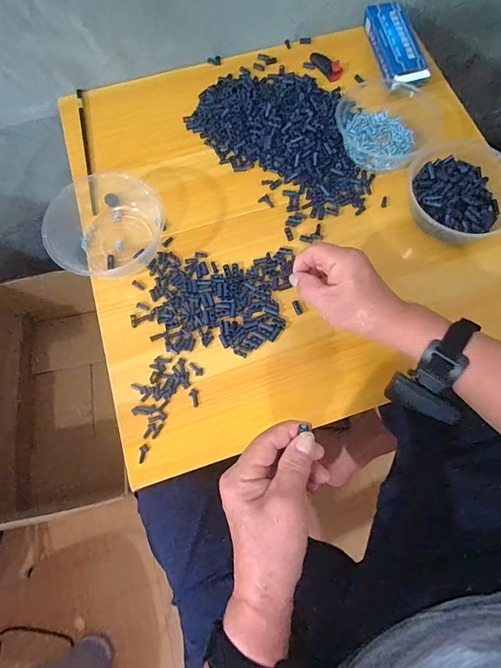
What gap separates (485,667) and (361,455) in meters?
0.57

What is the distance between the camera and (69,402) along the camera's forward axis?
3.345 feet

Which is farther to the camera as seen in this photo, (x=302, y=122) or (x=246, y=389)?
(x=302, y=122)

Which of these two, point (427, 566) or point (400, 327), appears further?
point (427, 566)

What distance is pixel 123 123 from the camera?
22.83 inches

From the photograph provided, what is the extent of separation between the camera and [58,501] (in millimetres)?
973

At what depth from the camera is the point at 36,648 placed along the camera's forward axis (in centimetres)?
86.6

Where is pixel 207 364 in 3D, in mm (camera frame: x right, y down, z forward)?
(-51, 36, 480)

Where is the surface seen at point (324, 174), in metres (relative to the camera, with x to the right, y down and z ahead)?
(0.103, -0.222, 0.532)

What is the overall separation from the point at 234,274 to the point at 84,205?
9.34 inches

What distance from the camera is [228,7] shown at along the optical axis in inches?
22.25

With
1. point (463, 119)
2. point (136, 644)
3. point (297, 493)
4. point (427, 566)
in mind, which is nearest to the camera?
point (297, 493)

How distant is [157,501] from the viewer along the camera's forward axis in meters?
0.46

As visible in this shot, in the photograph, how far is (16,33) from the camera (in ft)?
1.73

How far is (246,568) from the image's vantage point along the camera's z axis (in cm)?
29.1

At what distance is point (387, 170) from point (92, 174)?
1.355 ft

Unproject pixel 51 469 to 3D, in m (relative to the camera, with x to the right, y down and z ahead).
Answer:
(-0.469, 0.318, 0.978)

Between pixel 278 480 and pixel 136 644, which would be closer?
pixel 278 480

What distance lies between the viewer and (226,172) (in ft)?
1.83

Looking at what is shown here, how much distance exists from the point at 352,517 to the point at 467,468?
47.0 cm

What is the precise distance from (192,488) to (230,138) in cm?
46.6

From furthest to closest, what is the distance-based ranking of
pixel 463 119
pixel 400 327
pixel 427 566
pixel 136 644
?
pixel 136 644 → pixel 463 119 → pixel 427 566 → pixel 400 327

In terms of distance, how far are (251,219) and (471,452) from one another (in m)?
0.39
